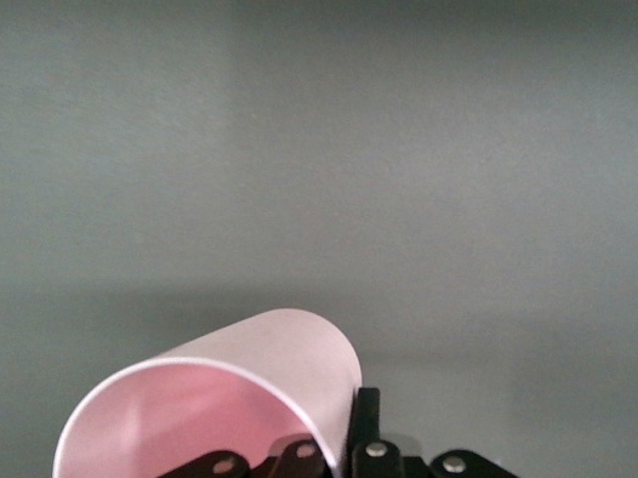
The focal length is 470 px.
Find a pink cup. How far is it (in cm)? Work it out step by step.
Pixel: (277, 375)
Edge pixels: (70, 416), (349, 415)
Size in pixels = √((349 − 70)² + (416 − 415)²) = 279 px
Real size ≈ 7.9 cm
Depth = focal length × real size / size in pixels = 470 × 7.9 / 279 = 13.3 cm
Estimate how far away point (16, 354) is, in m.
0.332
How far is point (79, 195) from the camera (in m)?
0.321
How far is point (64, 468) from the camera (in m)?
0.131
